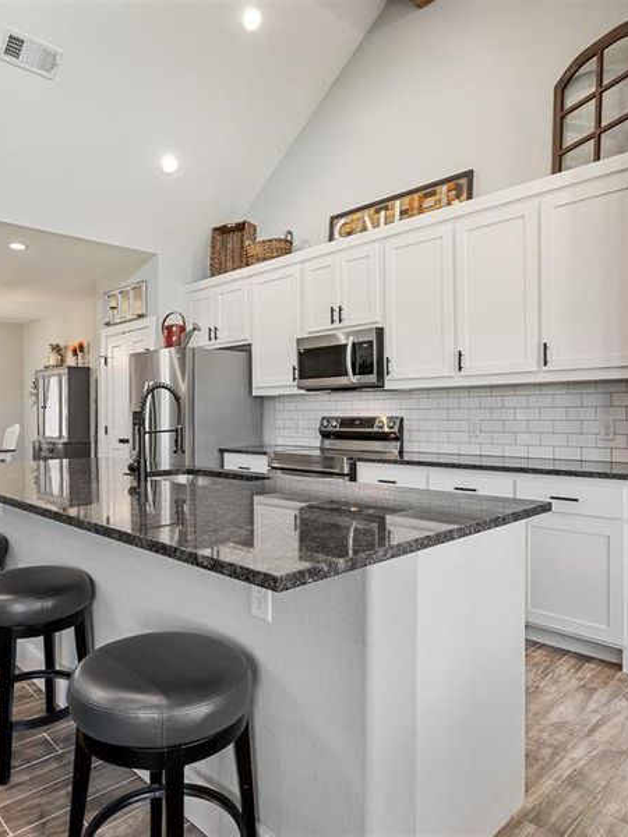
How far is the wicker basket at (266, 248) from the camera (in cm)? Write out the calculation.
Edges: (244, 254), (293, 242)
True size: about 40.3 cm
Size in the image = sqrt((293 - 244)^2 + (254 - 242)^2) = 50 px
Focal length: about 590 px
Distance = focal length * true size / size in the image = 590 * 40.3 / 50 = 475.5 cm
